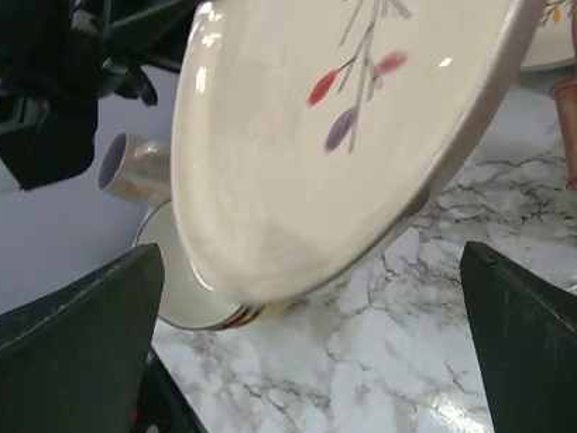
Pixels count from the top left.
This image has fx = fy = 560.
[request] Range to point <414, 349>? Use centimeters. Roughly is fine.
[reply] 41
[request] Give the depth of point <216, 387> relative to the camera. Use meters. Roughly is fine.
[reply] 0.60
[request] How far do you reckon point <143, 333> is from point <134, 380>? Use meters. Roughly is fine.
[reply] 0.01
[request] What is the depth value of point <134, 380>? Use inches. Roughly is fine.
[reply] 5
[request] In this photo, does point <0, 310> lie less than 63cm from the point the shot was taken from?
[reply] no
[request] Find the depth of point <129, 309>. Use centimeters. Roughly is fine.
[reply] 13
